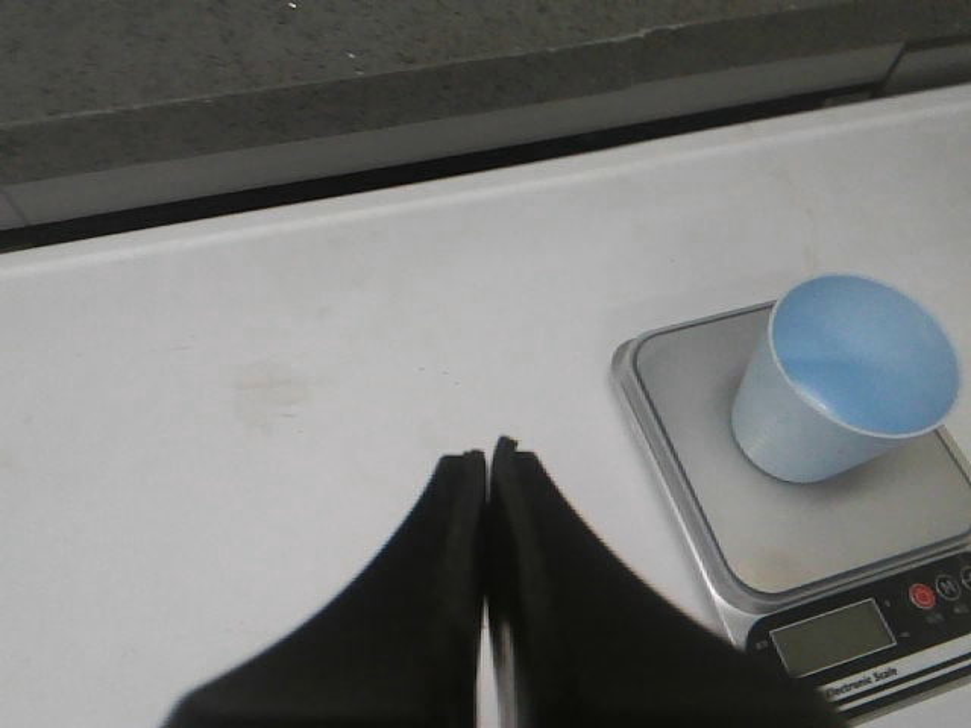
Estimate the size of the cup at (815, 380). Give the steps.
Physical size: about 9.5 cm
Edges: (732, 420), (937, 323)
Size in pixels = sqrt((937 - 732)^2 + (420 - 323)^2) = 227 px
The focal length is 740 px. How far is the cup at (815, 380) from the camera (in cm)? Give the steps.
Depth = focal length * physical size / size in pixels = 740 * 9.5 / 227 = 31.0 cm
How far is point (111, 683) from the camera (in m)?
0.332
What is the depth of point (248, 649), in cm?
34.2
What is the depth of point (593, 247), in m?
0.472
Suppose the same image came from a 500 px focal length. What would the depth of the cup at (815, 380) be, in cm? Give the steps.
Depth = focal length * physical size / size in pixels = 500 * 9.5 / 227 = 20.9 cm
